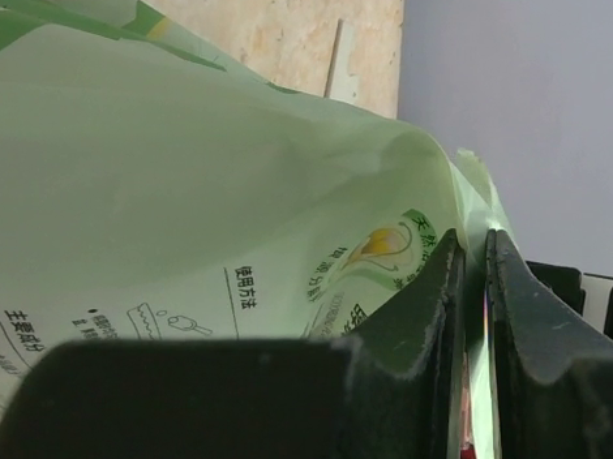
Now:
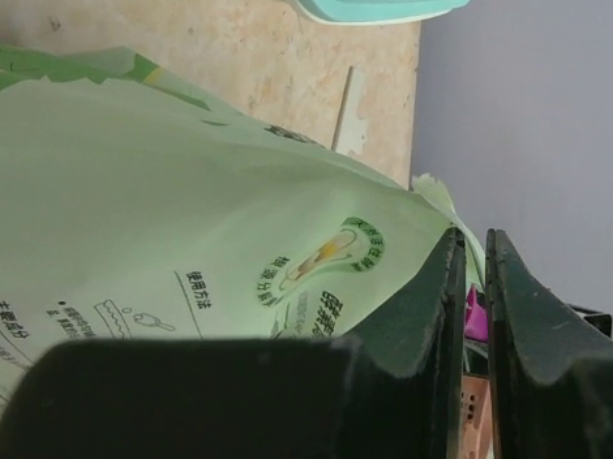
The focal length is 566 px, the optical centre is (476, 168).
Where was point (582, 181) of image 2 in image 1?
[572, 139]
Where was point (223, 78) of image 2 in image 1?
[214, 27]
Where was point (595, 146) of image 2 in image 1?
[585, 103]
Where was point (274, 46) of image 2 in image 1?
out of view
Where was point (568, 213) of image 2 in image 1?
[557, 171]
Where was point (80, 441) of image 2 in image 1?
on the gripper
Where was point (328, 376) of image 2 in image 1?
on the gripper
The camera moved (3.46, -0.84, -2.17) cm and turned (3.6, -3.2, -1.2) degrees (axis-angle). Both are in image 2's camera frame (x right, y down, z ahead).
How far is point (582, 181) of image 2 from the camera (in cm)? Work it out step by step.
Same point in image 1: (572, 139)
Lens distortion: small
Without the rotation = (572, 139) rotated by (-3.6, 3.2, 1.2) degrees = (605, 177)
Disparity in x = 605 - 582 = 23 px
Pixels from centre = 605 - 476 = 129 px
Depth = (focal length * move right - pixels from centre * move ahead) / disparity = (566 * 3.46 - 129 * (-2.17)) / 23 = (1958.36 - (-279.93)) / 23 = 2238.29 / 23 = 97.3 cm
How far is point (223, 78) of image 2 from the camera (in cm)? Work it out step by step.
Same point in image 1: (214, 27)
Lens distortion: small
Without the rotation = (214, 27) rotated by (-3.6, 3.2, 1.2) degrees = (257, 62)
Disparity in x = 257 - 223 = 34 px
Pixels from centre = 257 - 476 = -219 px
Depth = (focal length * move right - pixels from centre * move ahead) / disparity = (566 * 3.46 - (-219) * (-2.17)) / 34 = (1958.36 - 475.23) / 34 = 1483.13 / 34 = 43.6 cm
